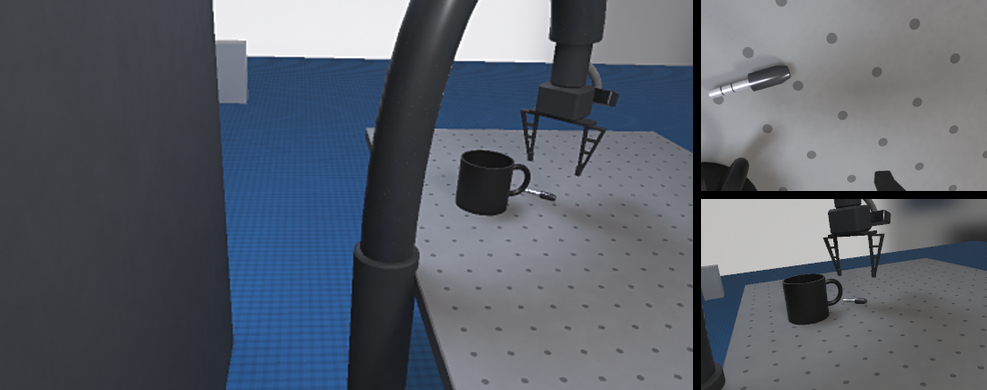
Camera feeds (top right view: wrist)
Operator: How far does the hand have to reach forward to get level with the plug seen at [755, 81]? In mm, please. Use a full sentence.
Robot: The gripper's remaining advance to be level with the plug seen at [755, 81] is 61 millimetres.
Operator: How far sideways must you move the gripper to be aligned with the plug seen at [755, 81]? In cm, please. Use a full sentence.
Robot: Seen from the wrist camera, the plug seen at [755, 81] is offset from the fingertips by 2.6 centimetres left.
